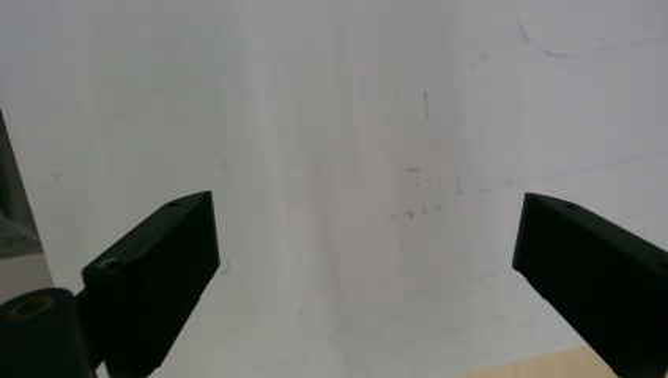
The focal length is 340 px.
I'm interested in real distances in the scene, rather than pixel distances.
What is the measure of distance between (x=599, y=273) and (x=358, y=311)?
6.37 inches

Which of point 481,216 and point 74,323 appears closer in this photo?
point 74,323

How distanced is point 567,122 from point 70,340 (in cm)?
25.6

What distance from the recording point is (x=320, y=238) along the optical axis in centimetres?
20.9

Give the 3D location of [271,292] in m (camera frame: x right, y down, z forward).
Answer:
(-0.038, 0.064, 0.211)

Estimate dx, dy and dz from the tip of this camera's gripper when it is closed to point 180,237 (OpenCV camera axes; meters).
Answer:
(-0.044, 0.005, -0.034)

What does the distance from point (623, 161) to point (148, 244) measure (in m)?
0.271

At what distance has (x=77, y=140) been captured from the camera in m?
0.192

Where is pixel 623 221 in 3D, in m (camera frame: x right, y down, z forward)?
(0.191, 0.022, 0.224)

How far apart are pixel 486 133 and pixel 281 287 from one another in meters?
0.158

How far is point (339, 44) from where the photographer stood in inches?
7.76

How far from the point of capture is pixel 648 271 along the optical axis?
62 millimetres

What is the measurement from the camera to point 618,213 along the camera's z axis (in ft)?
0.731

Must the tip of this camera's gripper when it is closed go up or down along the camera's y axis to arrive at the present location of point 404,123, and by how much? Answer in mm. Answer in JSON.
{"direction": "up", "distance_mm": 45}

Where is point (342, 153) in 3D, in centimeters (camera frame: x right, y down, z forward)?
(0.5, -2.1, 20.4)

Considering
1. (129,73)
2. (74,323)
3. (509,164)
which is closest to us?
(74,323)

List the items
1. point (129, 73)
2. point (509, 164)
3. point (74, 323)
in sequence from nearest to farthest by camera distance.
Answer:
point (74, 323) → point (129, 73) → point (509, 164)

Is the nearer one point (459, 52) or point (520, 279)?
point (459, 52)

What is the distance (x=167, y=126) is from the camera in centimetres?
19.5

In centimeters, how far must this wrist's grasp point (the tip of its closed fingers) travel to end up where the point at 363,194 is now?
9.6

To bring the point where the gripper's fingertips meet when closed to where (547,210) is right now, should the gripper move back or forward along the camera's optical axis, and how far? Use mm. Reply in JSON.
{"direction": "back", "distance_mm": 26}

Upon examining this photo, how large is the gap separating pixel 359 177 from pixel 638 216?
188 mm

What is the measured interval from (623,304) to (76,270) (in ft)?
0.815

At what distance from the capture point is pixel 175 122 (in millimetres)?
195

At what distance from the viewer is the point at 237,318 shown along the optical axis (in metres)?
0.211

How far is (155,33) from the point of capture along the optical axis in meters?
0.189
